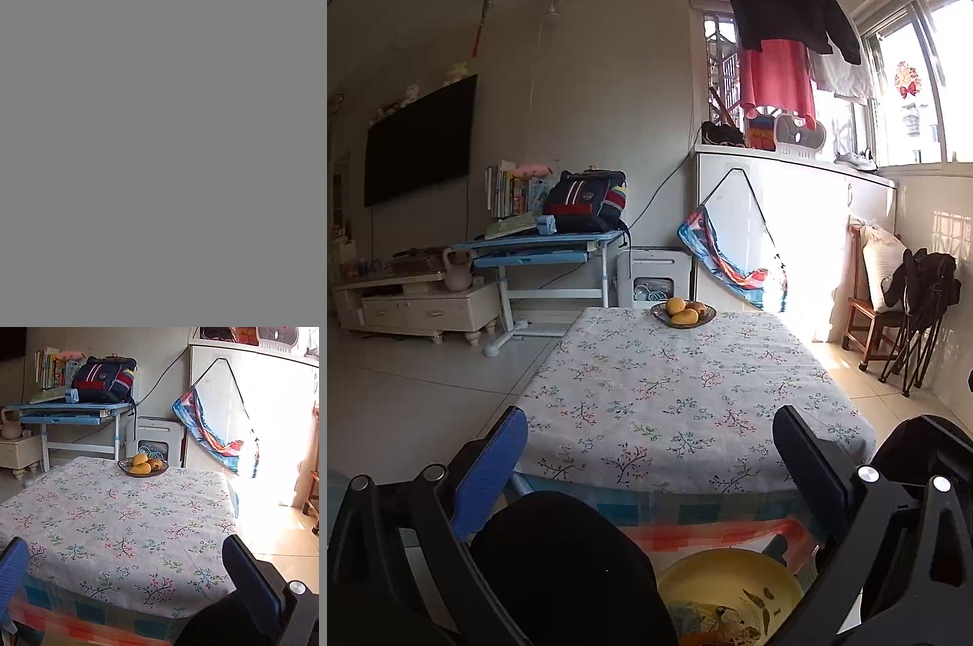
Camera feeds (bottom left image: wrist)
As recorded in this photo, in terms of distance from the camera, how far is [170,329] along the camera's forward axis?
136.5 centimetres

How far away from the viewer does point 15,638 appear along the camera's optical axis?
46.8 centimetres

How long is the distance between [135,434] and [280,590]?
4.675 ft

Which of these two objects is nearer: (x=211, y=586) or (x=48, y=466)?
(x=211, y=586)

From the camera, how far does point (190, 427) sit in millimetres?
1338

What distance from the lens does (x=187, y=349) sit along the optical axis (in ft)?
4.628

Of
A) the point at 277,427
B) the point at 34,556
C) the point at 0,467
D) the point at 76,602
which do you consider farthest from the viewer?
the point at 0,467

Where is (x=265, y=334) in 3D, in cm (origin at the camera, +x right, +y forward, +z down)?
(79.3, 130.7, -103.8)

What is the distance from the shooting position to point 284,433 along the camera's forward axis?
4.255ft

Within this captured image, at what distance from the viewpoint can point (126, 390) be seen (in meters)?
1.218

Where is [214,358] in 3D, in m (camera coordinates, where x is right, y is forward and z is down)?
(0.339, 1.207, -0.725)

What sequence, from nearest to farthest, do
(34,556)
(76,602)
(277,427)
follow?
(34,556) → (76,602) → (277,427)

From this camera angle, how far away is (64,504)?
475 mm

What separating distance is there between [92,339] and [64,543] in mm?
1619

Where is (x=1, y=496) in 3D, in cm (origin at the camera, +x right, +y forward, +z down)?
(-101.0, 129.1, 8.0)

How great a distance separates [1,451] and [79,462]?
1183mm

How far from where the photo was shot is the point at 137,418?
1.445 m

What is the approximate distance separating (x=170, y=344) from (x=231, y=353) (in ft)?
1.496

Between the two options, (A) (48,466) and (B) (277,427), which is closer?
(B) (277,427)

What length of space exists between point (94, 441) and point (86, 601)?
1.491 meters

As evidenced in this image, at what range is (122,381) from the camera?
3.941 feet

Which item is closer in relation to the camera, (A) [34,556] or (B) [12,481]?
(A) [34,556]

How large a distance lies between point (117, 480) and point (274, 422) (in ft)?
3.634
